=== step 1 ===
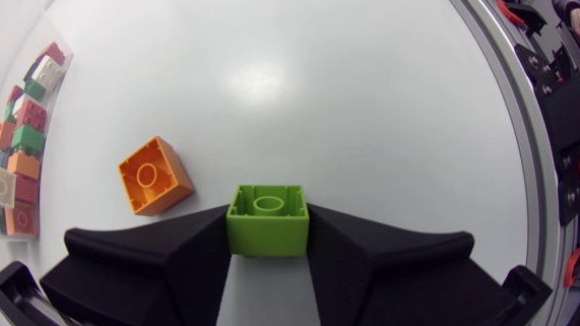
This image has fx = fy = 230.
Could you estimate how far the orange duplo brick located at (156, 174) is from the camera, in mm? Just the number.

104

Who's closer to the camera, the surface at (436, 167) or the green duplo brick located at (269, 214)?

green duplo brick located at (269, 214)

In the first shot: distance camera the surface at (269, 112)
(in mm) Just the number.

133

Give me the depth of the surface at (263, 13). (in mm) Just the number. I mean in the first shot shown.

157

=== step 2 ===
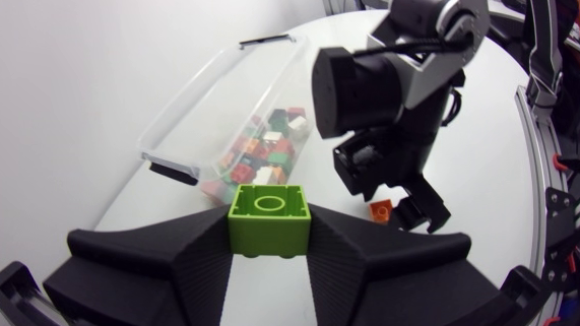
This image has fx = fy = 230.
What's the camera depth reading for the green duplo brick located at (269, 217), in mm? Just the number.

89

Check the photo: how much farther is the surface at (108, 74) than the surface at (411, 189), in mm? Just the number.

207

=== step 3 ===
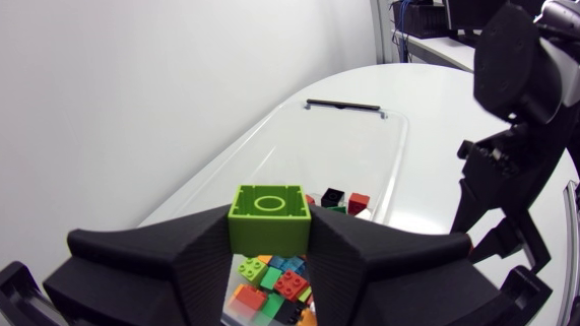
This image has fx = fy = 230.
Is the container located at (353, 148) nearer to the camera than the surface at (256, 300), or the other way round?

surface at (256, 300)

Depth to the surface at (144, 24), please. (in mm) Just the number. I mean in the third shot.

337

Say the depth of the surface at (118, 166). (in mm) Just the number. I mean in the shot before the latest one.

505

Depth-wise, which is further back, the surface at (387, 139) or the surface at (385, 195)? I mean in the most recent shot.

surface at (387, 139)

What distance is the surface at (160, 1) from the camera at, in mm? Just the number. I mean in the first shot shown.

172

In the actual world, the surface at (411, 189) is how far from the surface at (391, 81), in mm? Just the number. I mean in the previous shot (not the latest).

116

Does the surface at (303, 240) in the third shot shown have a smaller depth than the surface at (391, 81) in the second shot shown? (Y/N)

Y

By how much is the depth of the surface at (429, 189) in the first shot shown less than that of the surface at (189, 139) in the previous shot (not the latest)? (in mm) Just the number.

240

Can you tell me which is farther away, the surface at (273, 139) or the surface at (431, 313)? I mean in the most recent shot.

surface at (273, 139)

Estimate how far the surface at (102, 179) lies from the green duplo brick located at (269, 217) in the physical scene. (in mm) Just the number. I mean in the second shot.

622

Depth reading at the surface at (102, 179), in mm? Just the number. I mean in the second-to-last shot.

467

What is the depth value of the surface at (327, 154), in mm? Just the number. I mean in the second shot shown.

402

